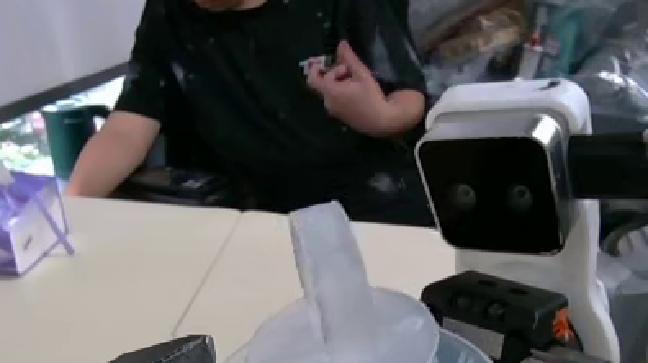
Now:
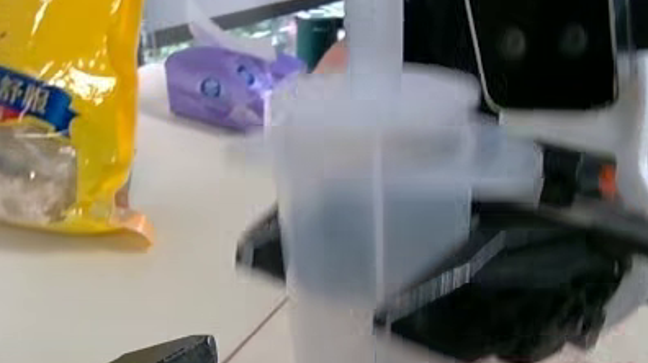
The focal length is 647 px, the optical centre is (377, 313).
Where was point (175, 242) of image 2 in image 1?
out of view
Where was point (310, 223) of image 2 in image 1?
moved
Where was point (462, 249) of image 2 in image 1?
moved
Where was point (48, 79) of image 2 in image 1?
out of view
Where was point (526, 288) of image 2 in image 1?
moved
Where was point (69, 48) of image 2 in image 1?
out of view
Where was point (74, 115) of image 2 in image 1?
out of view
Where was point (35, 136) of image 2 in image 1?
out of view
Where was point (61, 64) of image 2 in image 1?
out of view
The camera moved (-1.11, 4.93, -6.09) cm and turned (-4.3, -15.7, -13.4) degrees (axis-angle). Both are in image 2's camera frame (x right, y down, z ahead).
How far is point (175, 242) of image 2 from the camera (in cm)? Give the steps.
Match in image 1: out of view, so can't triangulate
Depth ≈ 46.9 cm
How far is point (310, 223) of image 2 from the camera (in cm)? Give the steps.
Match in image 1: it moved, so can't triangulate
Depth ≈ 11.7 cm
